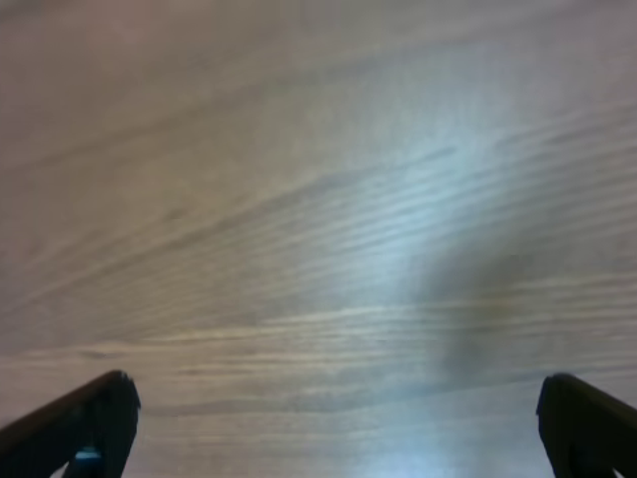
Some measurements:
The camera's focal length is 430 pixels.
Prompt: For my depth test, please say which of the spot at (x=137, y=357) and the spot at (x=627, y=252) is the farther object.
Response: the spot at (x=137, y=357)

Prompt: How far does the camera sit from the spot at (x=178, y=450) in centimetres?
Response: 44.5 cm

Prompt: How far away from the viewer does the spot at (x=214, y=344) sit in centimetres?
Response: 42.6 cm

